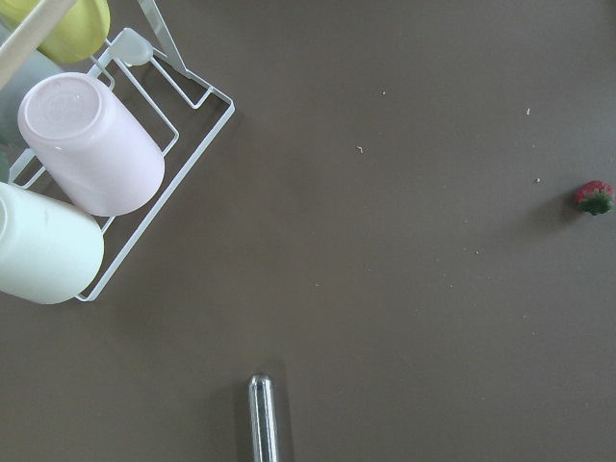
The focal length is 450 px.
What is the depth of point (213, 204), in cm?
42.2
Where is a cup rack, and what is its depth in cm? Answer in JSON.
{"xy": [169, 55], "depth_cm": 40.7}
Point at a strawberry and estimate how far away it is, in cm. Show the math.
Pixel: (595, 196)
Edges: (594, 180), (594, 215)
Size in pixels = 215 − 180 = 35 px
Actual size ≈ 3.3 cm
Depth = focal length × actual size / size in pixels = 450 × 3.3 / 35 = 42.4 cm
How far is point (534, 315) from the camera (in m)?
0.420
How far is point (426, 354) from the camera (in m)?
0.410
